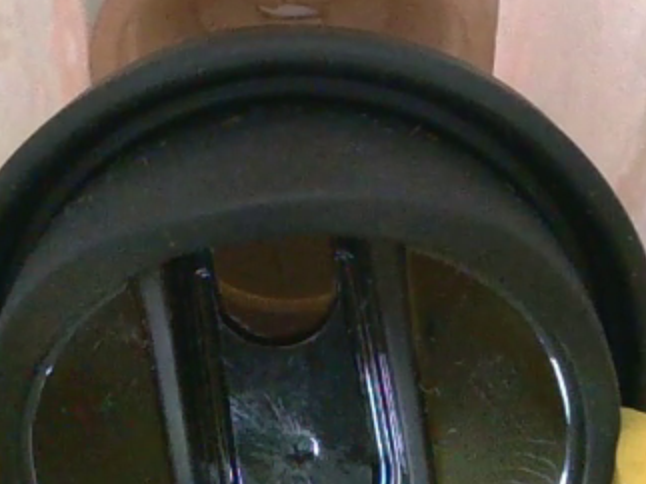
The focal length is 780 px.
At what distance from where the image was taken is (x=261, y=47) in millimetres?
82

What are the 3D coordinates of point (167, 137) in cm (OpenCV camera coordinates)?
(-1.7, -1.1, 8.3)

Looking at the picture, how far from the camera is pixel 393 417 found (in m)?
0.085

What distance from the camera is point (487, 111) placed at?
8.5 centimetres

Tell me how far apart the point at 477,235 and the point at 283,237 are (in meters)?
0.018

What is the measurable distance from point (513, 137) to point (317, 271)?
2.7 centimetres

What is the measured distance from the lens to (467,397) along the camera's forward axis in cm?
8.3

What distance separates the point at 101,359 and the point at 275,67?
35 millimetres

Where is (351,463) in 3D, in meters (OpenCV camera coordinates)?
(0.003, 0.024, 0.088)

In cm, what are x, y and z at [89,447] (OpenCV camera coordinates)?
(-2.4, 2.1, 8.2)

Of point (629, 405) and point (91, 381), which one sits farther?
point (629, 405)

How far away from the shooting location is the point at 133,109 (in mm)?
82

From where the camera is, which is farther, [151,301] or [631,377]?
[631,377]

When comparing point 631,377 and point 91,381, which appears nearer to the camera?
point 91,381

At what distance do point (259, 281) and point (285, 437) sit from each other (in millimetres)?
18

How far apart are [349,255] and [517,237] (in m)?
0.017

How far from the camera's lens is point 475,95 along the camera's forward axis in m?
0.085

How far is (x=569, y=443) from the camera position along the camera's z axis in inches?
3.27

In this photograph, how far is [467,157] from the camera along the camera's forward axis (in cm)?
8.6

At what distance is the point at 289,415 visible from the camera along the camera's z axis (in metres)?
0.088
